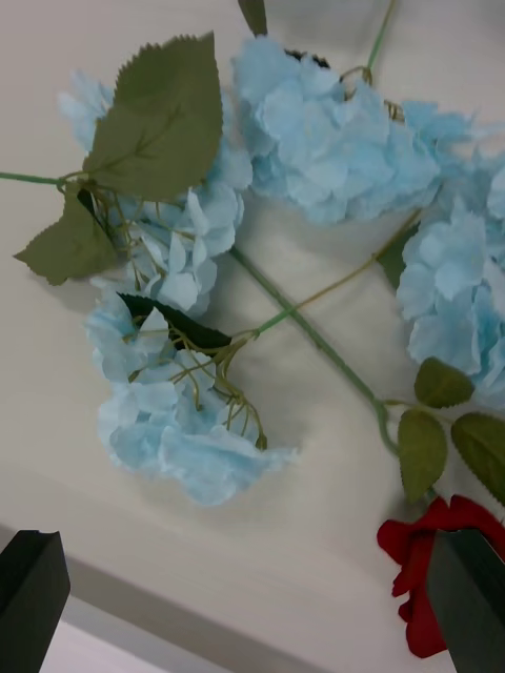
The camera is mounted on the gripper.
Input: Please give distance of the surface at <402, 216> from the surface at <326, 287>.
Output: 7.7 centimeters
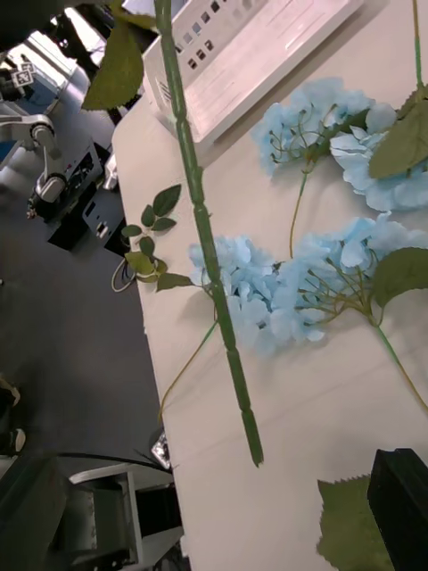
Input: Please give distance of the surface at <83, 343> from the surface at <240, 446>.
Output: 187.3 centimeters
